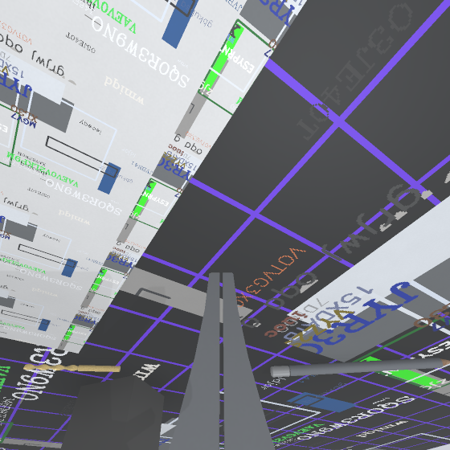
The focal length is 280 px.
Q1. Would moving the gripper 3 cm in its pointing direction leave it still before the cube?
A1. no

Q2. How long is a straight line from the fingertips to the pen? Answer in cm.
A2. 18.6

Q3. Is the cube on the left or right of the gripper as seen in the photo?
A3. left

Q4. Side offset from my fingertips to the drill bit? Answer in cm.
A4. 10.7 left

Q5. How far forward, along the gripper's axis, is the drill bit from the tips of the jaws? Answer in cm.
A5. 3.8

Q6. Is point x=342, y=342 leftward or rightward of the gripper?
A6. right

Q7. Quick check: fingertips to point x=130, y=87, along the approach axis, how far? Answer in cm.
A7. 3.1

